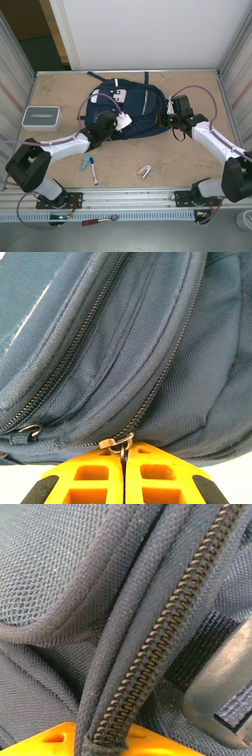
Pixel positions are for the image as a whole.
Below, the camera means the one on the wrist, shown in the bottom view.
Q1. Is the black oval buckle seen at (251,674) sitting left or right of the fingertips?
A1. right

